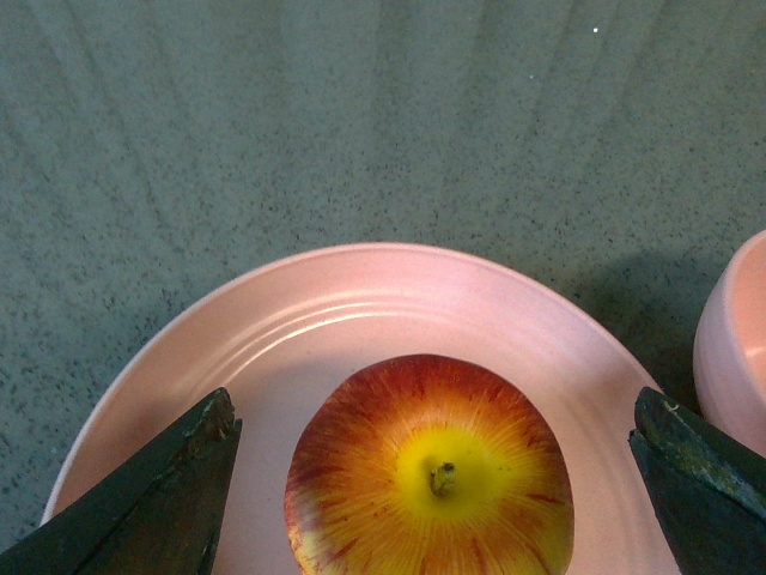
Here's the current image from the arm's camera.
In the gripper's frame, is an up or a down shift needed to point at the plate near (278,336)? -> down
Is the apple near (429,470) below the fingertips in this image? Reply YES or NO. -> YES
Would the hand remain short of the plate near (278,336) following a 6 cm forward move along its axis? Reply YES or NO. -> YES
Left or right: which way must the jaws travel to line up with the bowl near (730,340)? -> right
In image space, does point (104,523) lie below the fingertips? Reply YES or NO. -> YES
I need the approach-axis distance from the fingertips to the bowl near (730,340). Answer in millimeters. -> 41 mm
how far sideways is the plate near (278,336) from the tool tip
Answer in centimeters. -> left: 4.9 cm
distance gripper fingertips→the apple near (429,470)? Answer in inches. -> 0.7 in
